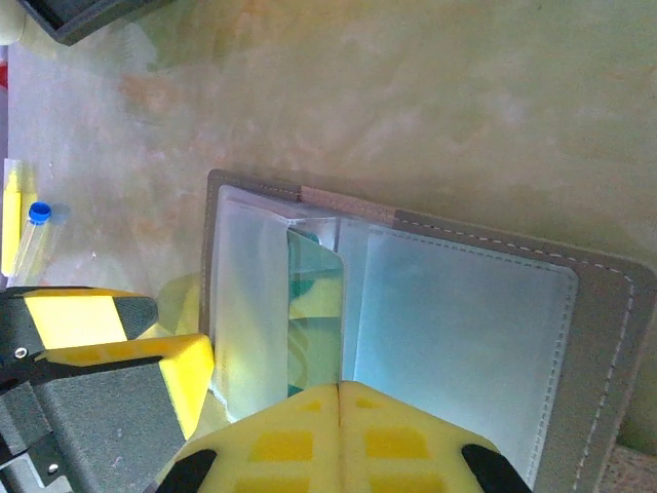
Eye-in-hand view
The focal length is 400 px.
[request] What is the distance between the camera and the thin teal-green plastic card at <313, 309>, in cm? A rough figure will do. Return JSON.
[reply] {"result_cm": 12}
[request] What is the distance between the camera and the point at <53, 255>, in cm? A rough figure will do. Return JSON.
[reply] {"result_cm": 36}
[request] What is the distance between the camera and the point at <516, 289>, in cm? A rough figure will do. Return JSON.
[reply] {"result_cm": 9}
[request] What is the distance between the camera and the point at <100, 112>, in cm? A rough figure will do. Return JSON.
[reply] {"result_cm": 28}
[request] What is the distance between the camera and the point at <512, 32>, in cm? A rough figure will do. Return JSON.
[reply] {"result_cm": 10}
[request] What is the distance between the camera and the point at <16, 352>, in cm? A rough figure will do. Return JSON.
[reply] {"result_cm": 19}
